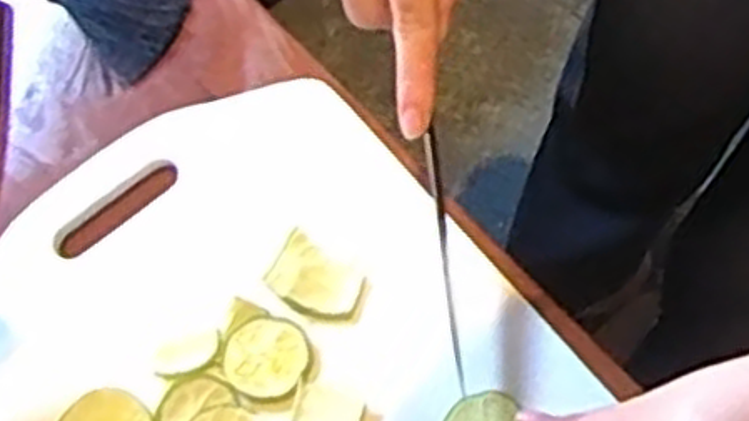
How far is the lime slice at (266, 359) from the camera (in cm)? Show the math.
Opposite edges: (221, 358), (311, 358)
Actual span ≈ 3.6 cm
Span in pixels = 311 − 221 = 90 px
Focal length ≈ 1060 px
Depth = focal length × actual span ÷ span in pixels = 1060 × 3.6 ÷ 90 = 42.4 cm
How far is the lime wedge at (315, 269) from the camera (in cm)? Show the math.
Opposite edges: (276, 255), (358, 309)
Actual span ≈ 4.1 cm
Span in pixels = √((358 − 276)² + (309 − 255)²) = 98 px
Depth = focal length × actual span ÷ span in pixels = 1060 × 4.1 ÷ 98 = 44.3 cm
